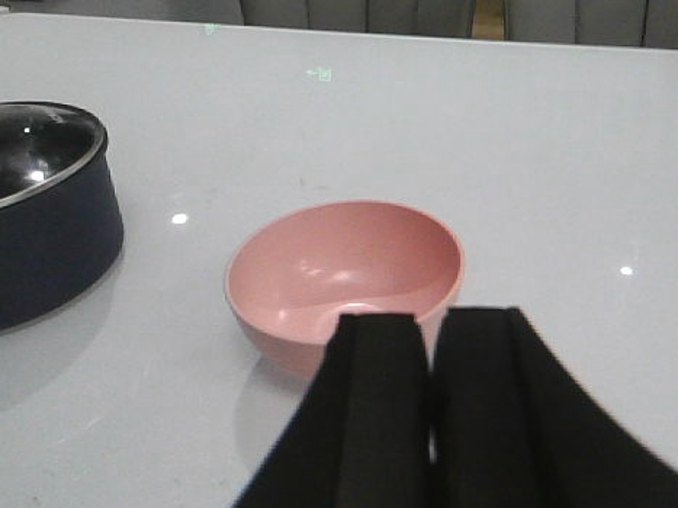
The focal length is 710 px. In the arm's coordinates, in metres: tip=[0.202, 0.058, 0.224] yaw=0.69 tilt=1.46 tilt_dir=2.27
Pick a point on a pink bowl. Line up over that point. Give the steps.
Pink bowl: pixel (357, 257)
Where the gripper would land: (431, 365)
Offset right in the image: about -0.056 m
Offset up in the image: about 0.292 m
Image right, in the arm's axes = (cos(yaw), sin(yaw)) = (cos(0.69), sin(0.69)) = (0.771, 0.637)
Image up, in the arm's axes = (-sin(yaw), cos(yaw)) = (-0.637, 0.771)
Move = offset right * image right + offset up * image up = -0.056 * (0.771, 0.637) + 0.292 * (-0.637, 0.771) = (-0.229, 0.189) m
Target = tip + move = (0.202, 0.058) + (-0.229, 0.189) = (-0.027, 0.247) m
Distance to move = sqrt((-0.229)^2 + 0.189^2) = 0.297 m
Lined up to begin with (within 0.02 m)? 0.297 >= 0.02, so no
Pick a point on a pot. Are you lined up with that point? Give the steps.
Pot: pixel (38, 232)
Where the gripper would land: (431, 365)
Offset right in the image: about -0.245 m
Offset up in the image: about 0.281 m
Image right, in the arm's axes = (cos(yaw), sin(yaw)) = (cos(0.69), sin(0.69)) = (0.771, 0.637)
Image up, in the arm's axes = (-sin(yaw), cos(yaw)) = (-0.637, 0.771)
Move = offset right * image right + offset up * image up = -0.245 * (0.771, 0.637) + 0.281 * (-0.637, 0.771) = (-0.368, 0.061) m
Target = tip + move = (0.202, 0.058) + (-0.368, 0.061) = (-0.166, 0.119) m
Distance to move = sqrt((-0.368)^2 + 0.061^2) = 0.373 m
Lined up (within 0.02 m)? 0.373 >= 0.02, so no
